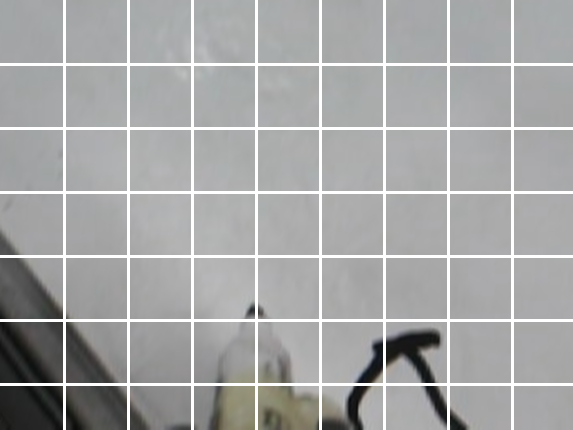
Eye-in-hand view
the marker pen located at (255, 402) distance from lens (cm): 13.3
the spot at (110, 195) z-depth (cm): 30.2
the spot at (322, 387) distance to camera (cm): 25.9
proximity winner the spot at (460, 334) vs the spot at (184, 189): spot at (460, 334)
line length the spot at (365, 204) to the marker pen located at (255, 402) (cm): 13.7
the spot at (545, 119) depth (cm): 24.3
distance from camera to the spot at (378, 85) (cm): 26.4
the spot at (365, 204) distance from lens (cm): 26.1
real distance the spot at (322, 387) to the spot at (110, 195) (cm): 10.8
